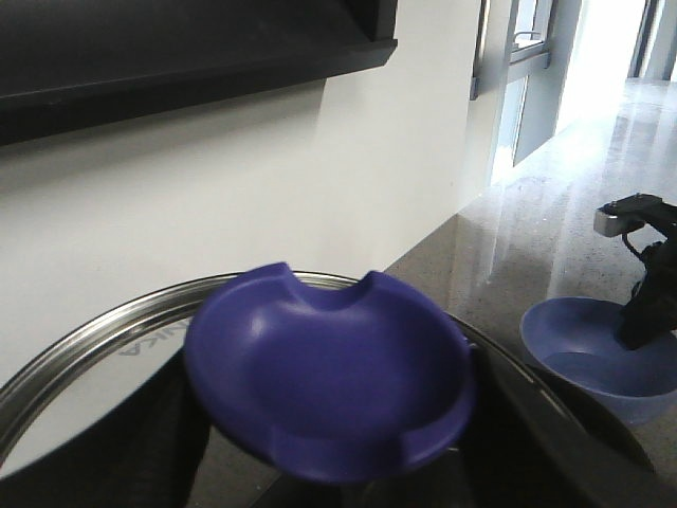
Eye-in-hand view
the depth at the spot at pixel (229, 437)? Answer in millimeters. 90 mm from the camera.
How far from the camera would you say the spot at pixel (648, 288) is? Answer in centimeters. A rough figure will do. About 49 cm.
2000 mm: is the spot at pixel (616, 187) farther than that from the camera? No.
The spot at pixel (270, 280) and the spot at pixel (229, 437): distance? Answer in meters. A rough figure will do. That's roughly 0.04 m.
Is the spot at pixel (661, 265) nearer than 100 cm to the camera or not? Yes.
